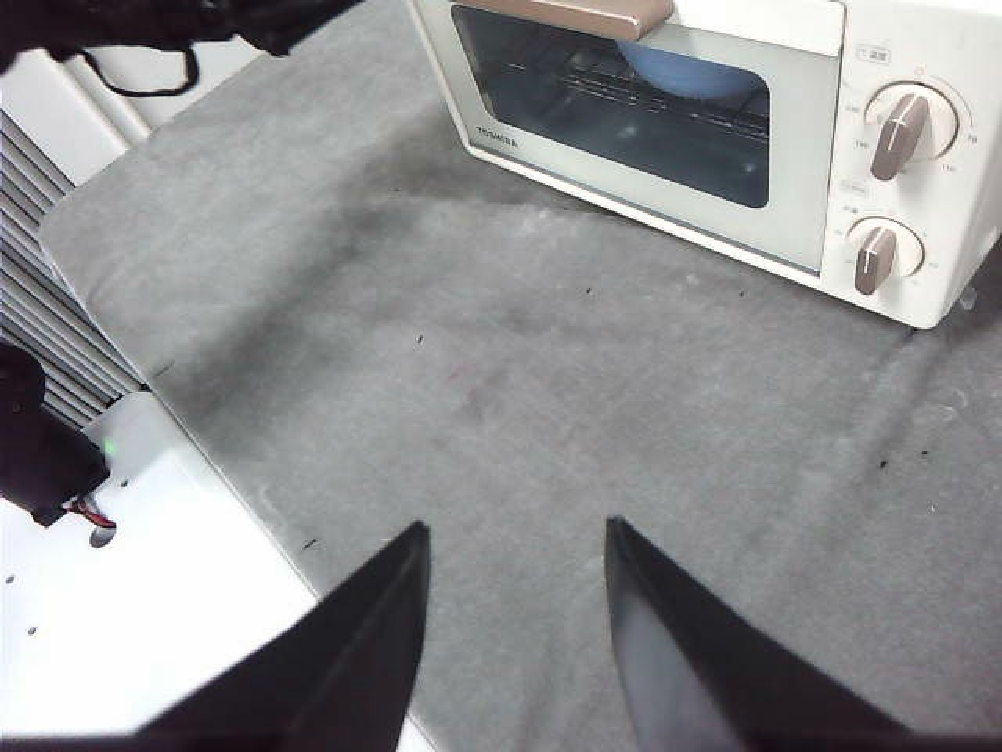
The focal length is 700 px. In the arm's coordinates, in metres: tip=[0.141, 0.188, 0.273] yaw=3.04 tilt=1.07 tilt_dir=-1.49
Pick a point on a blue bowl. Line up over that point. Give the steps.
Blue bowl: at (677, 74)
Where the gripper would land: below the picture
Error right in the picture ≈ 0.054 m
Error up in the picture ≈ 0.297 m
Picture right, in the arm's axes = (cos(yaw), sin(yaw)) = (cos(3.04), sin(3.04)) = (-0.995, 0.101)
Picture up, in the arm's axes = (-sin(yaw), cos(yaw)) = (-0.101, -0.995)
Move = error right × picture right + error up × picture up = 0.054 × (-0.995, 0.101) + 0.297 × (-0.101, -0.995) = (-0.084, -0.290) m
Goal = tip + move = (0.141, 0.188) + (-0.084, -0.290) = (0.057, -0.102) m
Distance to move = √((-0.084)² + (-0.290)²) = 0.302 m
Lined up before the move (within 0.02 m)? 0.302 ≥ 0.02, so no
